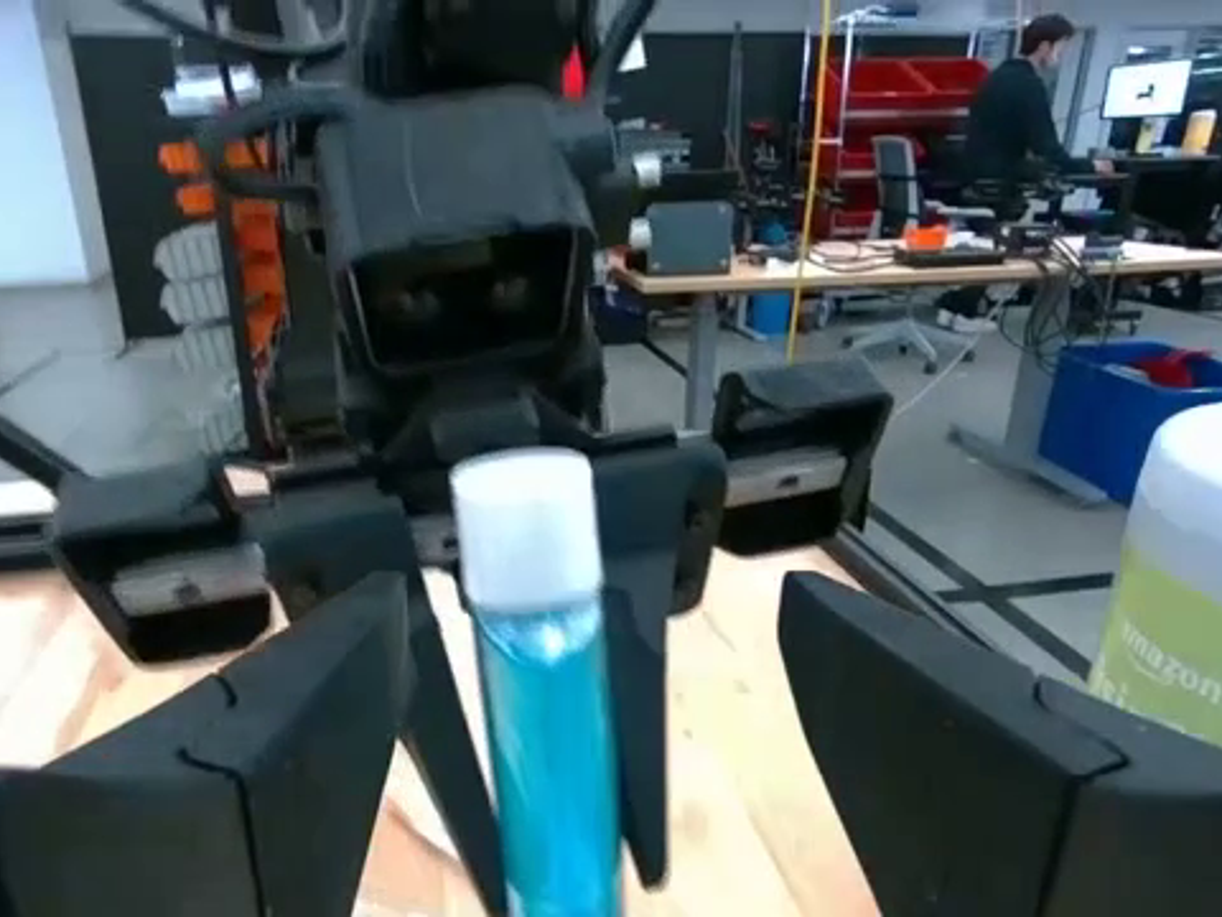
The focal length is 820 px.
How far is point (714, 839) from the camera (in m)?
0.362
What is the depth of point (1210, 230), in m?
4.220
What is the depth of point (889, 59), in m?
4.478
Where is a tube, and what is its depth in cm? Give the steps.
Position in the image: (535, 689)
Edge pixels: (481, 689), (606, 679)
Size in pixels = √((606 - 481)² + (689 - 679)²) = 125 px
True size ≈ 2.0 cm
Depth = focal length · true size / size in pixels = 820 · 2.0 / 125 = 13.1 cm
